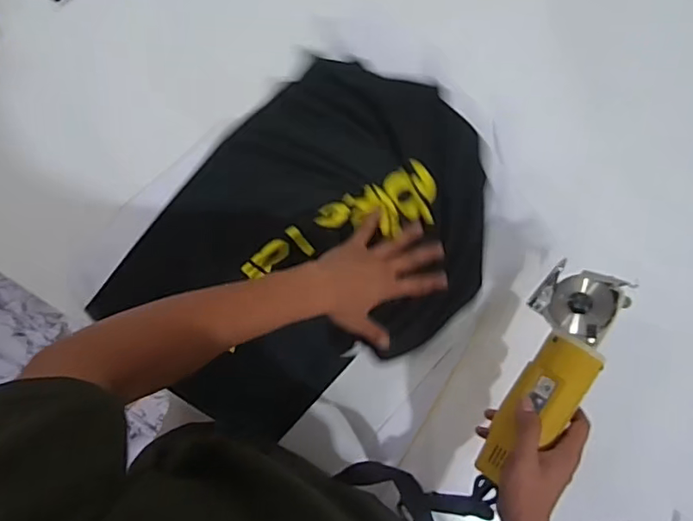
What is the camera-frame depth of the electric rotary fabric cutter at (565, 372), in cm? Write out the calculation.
Edge pixels: (588, 271), (496, 485)
True size across the view ≈ 24.5 cm
Size in pixels = √((588 - 496)² + (485 - 271)²) = 233 px
Focal length ≈ 540 px
Distance from the camera = focal length · true size / size in pixels = 540 · 24.5 / 233 = 56.8 cm
